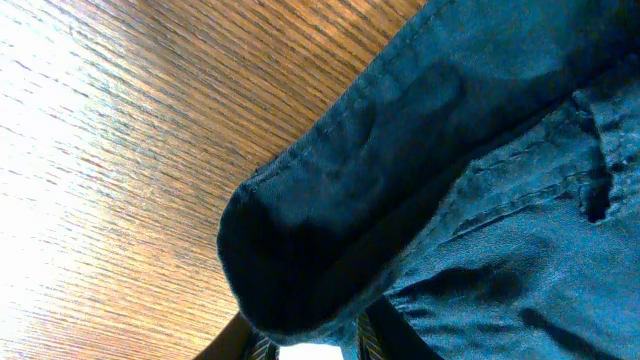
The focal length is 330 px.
lateral delta fingertips to the garment at x=447, y=203
Use centimeters.
Something like 3.3cm to the right.
Find the distance between the garment at x=447, y=203 and the camera. Use centimeters.
It's about 8.3cm away.
